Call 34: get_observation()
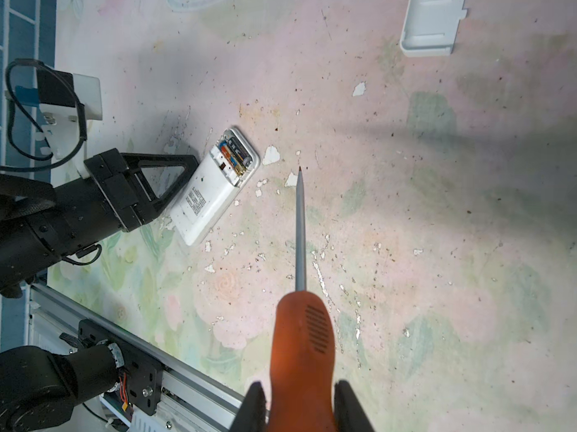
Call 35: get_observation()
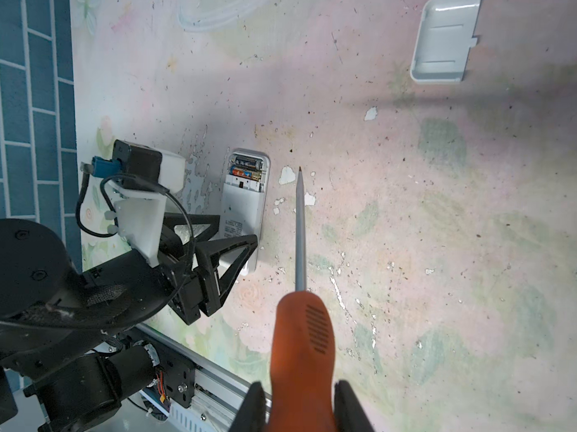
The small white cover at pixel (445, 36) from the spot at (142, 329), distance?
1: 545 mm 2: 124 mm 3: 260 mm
1

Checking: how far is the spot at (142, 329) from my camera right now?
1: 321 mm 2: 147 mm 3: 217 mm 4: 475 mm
4

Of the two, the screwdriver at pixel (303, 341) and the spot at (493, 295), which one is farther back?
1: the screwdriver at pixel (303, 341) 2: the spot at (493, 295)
2

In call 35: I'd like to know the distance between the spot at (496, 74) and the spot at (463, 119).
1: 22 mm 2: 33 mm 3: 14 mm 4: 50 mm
2

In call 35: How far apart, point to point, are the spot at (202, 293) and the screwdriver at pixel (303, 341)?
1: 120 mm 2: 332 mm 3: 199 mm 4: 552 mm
3

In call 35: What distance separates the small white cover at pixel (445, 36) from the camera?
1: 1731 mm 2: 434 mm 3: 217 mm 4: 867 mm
3

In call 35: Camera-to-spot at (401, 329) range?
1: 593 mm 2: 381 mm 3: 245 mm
3

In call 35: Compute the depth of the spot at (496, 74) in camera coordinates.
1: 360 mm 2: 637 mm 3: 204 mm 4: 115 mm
3

